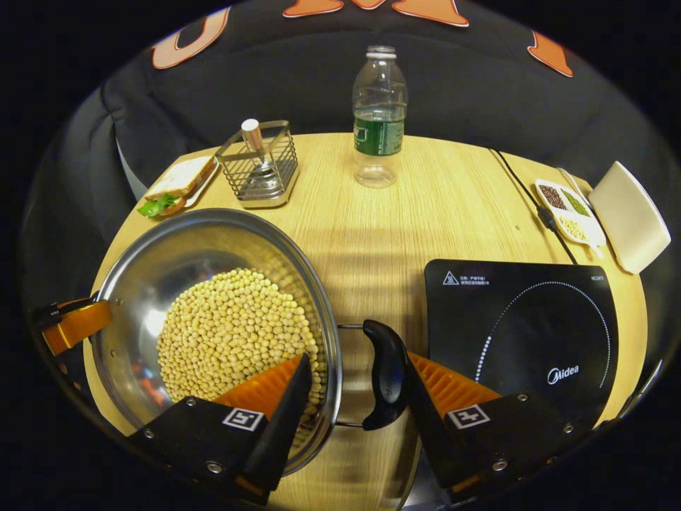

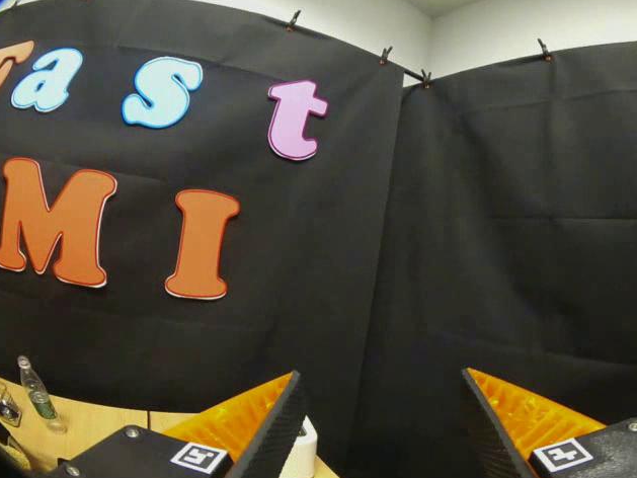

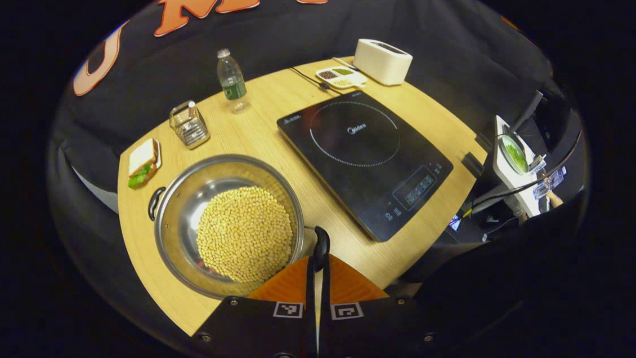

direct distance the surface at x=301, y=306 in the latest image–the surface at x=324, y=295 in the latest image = 1.7 cm
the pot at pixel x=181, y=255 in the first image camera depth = 18.6 cm
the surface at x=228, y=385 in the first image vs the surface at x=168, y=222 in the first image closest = the surface at x=228, y=385 in the first image
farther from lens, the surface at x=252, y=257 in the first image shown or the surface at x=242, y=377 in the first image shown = the surface at x=252, y=257 in the first image shown
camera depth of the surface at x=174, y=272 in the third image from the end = 18.7 cm
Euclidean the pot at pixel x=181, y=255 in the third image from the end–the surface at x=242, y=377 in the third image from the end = 14.2 cm
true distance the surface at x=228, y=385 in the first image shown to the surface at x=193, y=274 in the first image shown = 12.7 cm
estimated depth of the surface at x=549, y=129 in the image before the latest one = 60.8 cm
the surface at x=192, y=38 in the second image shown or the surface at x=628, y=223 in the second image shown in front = the surface at x=628, y=223 in the second image shown
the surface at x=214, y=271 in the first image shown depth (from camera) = 19.3 cm
